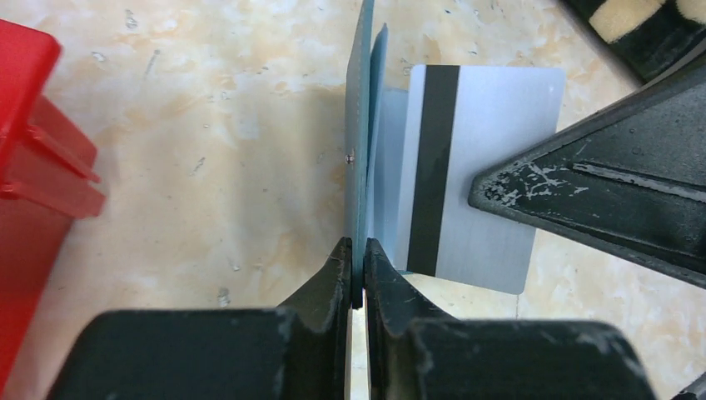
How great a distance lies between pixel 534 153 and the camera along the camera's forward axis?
0.401 feet

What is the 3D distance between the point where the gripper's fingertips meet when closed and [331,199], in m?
0.052

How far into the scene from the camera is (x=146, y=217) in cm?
16.3

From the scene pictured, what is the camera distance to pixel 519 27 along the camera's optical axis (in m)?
0.275

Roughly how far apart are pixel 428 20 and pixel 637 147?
0.177 m

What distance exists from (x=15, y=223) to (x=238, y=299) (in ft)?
0.287

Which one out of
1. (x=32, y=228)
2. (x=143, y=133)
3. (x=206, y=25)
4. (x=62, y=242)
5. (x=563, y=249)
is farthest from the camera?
(x=563, y=249)

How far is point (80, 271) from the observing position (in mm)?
150

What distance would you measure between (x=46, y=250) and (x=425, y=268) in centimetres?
14.6

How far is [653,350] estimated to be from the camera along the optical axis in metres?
0.253

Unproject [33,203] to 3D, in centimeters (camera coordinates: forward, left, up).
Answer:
(11.2, 10.3, -0.1)

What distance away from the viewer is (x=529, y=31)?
0.915ft

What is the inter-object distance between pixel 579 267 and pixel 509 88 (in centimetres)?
17.6

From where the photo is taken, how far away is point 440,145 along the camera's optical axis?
0.139 metres

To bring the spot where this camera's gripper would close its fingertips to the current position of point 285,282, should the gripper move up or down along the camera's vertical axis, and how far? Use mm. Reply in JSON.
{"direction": "down", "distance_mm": 22}

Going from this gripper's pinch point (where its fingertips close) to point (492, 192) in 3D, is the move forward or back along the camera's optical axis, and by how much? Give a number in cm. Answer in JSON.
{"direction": "back", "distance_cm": 1.9}

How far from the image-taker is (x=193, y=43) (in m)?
0.187

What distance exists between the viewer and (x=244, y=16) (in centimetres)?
20.0

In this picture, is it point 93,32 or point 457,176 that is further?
point 93,32

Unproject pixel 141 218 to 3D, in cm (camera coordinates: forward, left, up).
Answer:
(16.2, 9.9, -0.8)

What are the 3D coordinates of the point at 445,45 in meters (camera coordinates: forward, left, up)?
(0.246, -0.060, 0.106)

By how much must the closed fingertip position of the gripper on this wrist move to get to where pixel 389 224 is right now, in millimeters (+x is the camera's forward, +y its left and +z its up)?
(6, -13, 9)

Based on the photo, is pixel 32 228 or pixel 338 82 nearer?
pixel 32 228

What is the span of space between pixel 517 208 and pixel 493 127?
3.1 cm

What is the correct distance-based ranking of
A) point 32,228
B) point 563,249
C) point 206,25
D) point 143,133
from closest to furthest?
point 32,228, point 143,133, point 206,25, point 563,249

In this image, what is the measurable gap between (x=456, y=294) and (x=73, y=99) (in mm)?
218

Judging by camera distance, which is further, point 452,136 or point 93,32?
point 93,32
